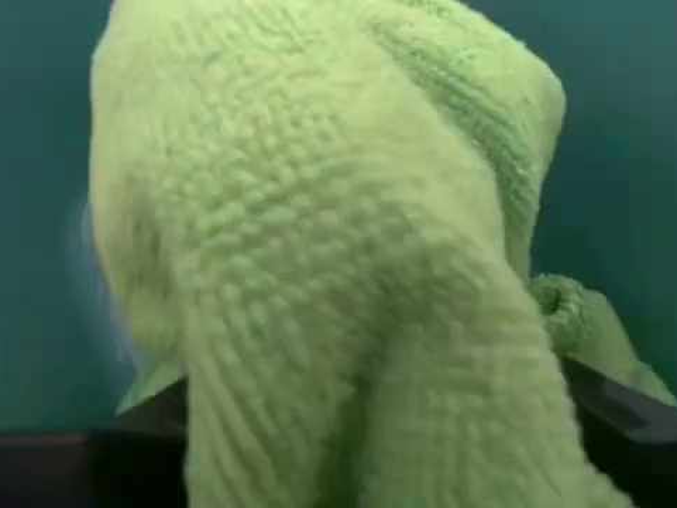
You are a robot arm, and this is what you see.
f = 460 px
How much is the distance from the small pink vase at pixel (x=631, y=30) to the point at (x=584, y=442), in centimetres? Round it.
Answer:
I can't spot any small pink vase.
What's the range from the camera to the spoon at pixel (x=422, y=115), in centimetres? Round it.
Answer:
This photo doesn't show any spoon.
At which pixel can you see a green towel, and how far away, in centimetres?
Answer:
(x=336, y=254), 6cm
